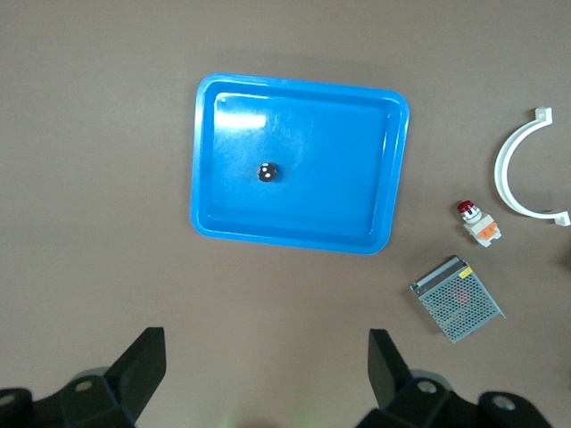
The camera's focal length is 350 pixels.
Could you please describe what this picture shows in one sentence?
A blue tray holding a small dark ball sits on a plain grey-beige surface, with a curved white piece, a small white part with red and orange details, and a perforated metal box to its right, and black gripper fingers at the bottom edge.

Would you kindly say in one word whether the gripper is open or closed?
Open

What distance is the blue tray at (x=293, y=241) from the camera at (inches)? Leave out the unit.
22.9

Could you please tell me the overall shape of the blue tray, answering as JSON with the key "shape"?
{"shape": "rounded rectangle"}

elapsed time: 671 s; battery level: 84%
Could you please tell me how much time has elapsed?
671 seconds

